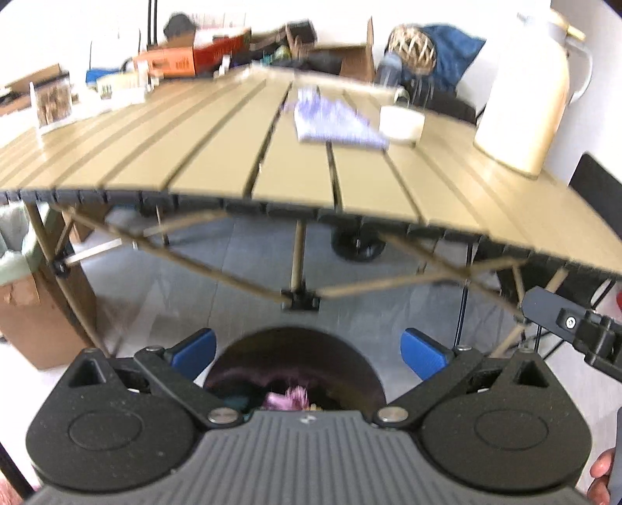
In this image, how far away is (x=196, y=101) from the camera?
0.385 m

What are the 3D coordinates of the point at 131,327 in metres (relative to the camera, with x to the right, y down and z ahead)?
(-0.443, 0.168, 0.613)

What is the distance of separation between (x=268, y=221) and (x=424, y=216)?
0.854 m

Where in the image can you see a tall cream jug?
(533, 89)

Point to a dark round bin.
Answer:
(296, 369)

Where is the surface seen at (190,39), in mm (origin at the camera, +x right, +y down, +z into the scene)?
(-419, -776, 738)

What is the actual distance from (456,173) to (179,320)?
661 millimetres

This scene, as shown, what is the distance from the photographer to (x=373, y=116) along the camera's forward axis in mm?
428

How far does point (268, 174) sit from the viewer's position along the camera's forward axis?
0.666 feet

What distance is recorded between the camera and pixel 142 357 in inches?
3.14

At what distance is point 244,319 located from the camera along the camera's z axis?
69.4cm

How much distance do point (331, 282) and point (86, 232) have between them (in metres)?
0.863

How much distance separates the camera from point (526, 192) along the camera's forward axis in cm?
30.5

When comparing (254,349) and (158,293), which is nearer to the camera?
(254,349)

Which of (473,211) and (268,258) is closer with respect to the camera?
(473,211)

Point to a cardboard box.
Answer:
[35, 326]

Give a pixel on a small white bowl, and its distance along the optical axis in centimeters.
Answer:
[401, 122], 33.0 centimeters

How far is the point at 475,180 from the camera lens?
0.281 m

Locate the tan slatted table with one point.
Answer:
(218, 155)

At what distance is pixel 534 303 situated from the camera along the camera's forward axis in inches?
4.91

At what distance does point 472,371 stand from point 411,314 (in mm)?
750

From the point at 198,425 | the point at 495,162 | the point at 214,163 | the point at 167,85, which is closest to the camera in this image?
the point at 198,425
